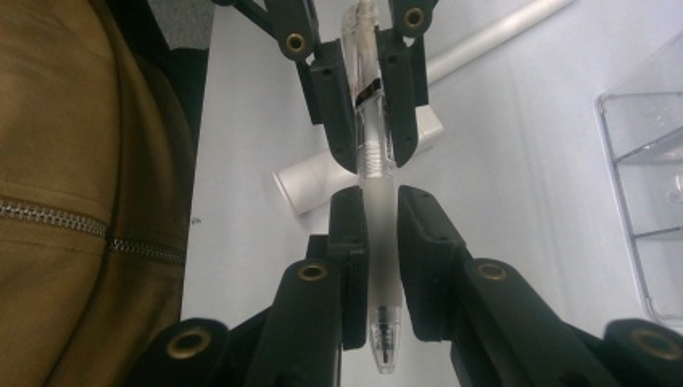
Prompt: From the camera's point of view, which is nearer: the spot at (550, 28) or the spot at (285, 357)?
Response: the spot at (285, 357)

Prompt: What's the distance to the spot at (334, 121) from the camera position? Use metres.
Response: 0.095 m

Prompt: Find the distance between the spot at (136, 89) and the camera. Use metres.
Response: 0.246 m

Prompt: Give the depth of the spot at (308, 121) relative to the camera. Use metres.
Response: 0.205 m

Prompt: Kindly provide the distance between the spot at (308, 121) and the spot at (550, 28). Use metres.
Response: 0.162 m

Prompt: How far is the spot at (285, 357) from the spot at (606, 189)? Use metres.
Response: 0.209 m

